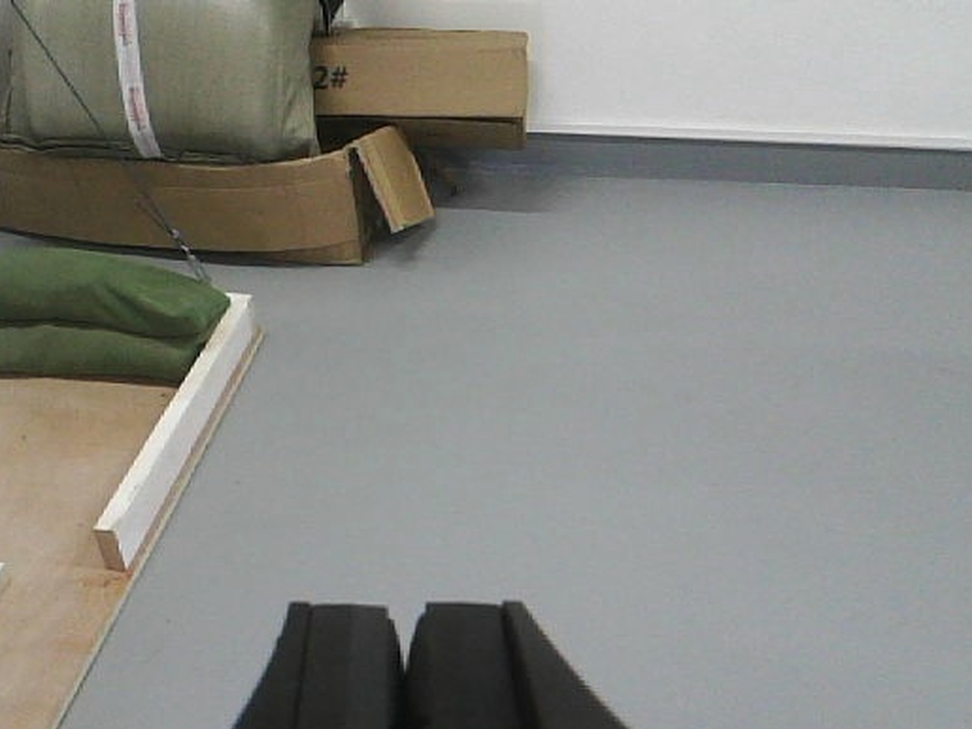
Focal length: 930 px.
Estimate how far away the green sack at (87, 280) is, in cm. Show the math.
Real span ≈ 13.3 cm
Edge pixels: (83, 323), (90, 251)
Span in pixels = √((90 − 83)² + (323 − 251)²) = 72 px
Distance from the camera = focal length × real span / span in pixels = 930 × 13.3 / 72 = 171.8 cm
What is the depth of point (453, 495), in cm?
147.4
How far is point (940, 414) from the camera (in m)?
1.607
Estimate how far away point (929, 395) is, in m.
1.651
